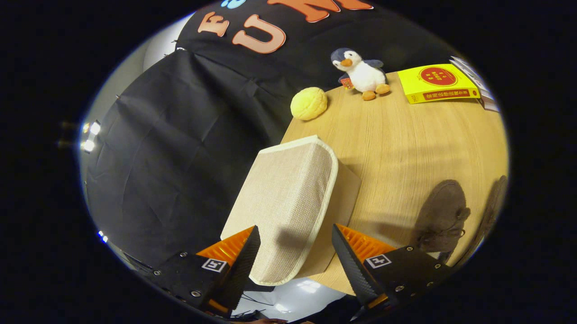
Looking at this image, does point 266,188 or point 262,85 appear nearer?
point 266,188

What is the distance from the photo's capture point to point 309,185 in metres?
0.18

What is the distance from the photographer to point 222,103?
852 millimetres

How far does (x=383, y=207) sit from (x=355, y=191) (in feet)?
0.23

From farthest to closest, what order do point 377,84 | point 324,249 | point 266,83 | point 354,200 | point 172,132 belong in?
point 266,83 > point 172,132 > point 377,84 > point 354,200 > point 324,249

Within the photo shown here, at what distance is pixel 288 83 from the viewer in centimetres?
86.0

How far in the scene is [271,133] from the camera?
1.05 meters

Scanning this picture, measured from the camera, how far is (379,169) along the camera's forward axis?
0.28 meters

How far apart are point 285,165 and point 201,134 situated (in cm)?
82.4

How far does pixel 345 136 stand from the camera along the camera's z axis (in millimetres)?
409

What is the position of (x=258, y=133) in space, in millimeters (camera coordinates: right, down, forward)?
(-245, -281, 1006)

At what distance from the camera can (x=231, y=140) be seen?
89.2cm

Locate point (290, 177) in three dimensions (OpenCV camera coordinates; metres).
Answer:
(-0.004, 0.015, 0.205)

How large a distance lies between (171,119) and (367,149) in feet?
3.45

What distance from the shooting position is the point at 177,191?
0.67m

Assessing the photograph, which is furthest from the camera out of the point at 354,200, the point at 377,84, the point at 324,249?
the point at 377,84

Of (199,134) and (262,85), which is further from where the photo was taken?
(262,85)

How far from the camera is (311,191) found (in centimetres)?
18.5

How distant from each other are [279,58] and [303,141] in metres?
0.79

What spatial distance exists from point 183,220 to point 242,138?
0.74 m

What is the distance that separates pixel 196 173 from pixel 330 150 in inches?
33.10

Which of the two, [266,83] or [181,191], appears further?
[266,83]

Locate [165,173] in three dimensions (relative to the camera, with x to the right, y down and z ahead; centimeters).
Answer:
(-75.4, 4.1, 63.3)
